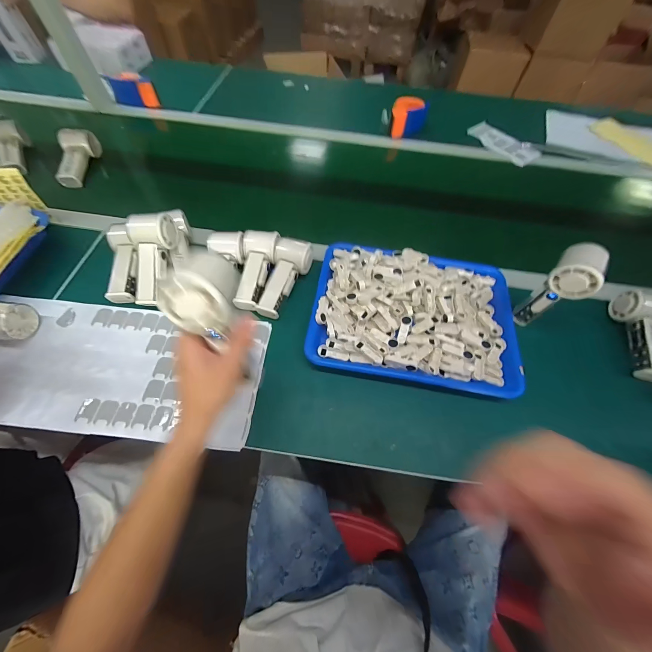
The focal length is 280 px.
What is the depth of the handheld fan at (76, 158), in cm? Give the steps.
Edge pixels: (77, 128), (77, 188)
Physical size ≈ 14.0 cm
Size in the image = 188 − 128 = 60 px
Distance from the camera = focal length × physical size / size in the image = 280 × 14.0 / 60 = 65.3 cm
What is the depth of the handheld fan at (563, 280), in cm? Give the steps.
Edge pixels: (594, 243), (524, 326)
Physical size ≈ 17.1 cm
Size in the image = √((594 − 524)² + (326 − 243)²) = 109 px
Distance from the camera = focal length × physical size / size in the image = 280 × 17.1 / 109 = 43.9 cm
